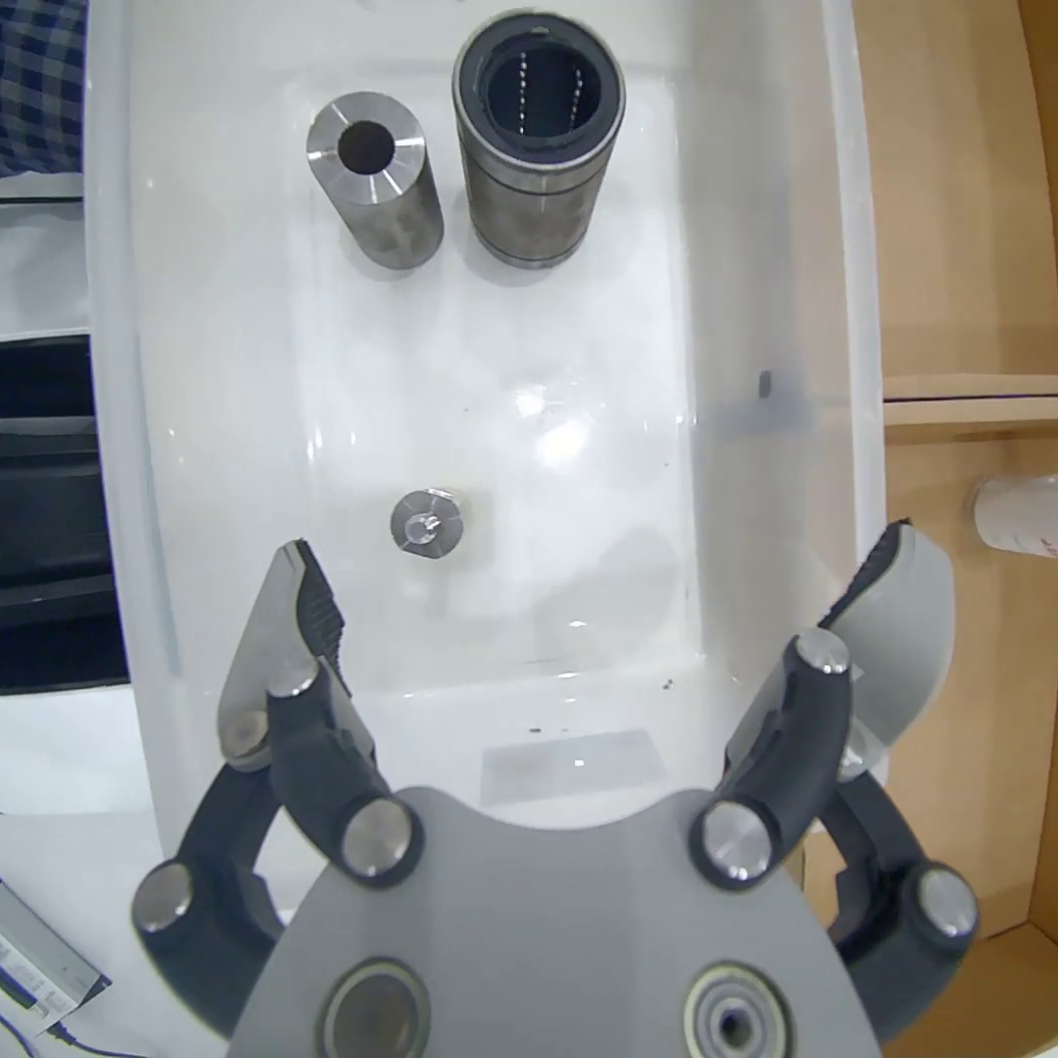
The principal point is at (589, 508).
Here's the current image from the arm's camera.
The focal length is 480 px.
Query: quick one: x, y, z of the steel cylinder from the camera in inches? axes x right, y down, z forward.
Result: [-2.6, -4.0, 5.9]
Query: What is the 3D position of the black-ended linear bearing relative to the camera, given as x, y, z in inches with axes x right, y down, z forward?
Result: [-0.5, -4.2, 5.4]
